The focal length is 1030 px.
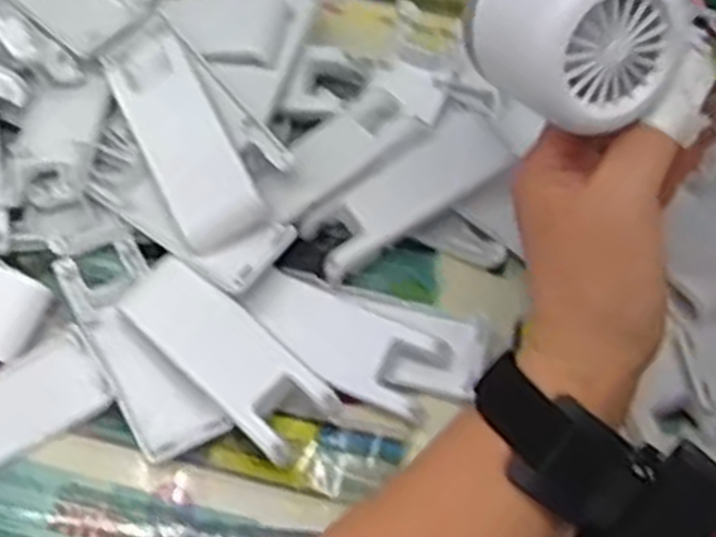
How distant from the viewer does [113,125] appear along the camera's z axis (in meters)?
0.478

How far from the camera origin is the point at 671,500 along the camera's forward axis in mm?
385

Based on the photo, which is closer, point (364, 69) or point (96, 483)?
point (96, 483)

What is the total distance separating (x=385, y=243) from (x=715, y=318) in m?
0.150

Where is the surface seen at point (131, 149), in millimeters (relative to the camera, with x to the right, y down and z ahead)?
(-105, -55, 472)

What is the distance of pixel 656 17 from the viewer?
0.332 meters

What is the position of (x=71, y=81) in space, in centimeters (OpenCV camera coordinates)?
(-13.9, -9.1, 49.3)

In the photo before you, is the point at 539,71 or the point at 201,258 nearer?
the point at 539,71

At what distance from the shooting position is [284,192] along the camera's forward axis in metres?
0.473

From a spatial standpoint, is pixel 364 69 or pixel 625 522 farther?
pixel 364 69

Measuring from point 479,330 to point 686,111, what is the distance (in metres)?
0.154

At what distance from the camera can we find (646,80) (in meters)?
0.342

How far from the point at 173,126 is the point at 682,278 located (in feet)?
0.776

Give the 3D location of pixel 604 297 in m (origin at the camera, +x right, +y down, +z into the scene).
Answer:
(0.084, 0.010, 0.354)

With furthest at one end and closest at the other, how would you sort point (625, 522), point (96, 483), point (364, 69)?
point (364, 69)
point (96, 483)
point (625, 522)

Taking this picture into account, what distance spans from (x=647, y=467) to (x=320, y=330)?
149 millimetres

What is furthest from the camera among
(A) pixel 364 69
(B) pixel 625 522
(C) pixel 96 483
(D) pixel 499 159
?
(A) pixel 364 69

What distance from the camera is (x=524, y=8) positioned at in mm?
336

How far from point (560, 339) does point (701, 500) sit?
8.6 cm

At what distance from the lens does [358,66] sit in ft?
1.713

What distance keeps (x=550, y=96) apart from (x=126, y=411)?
8.90 inches

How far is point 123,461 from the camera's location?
43.5 cm

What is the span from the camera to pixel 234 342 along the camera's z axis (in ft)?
1.451
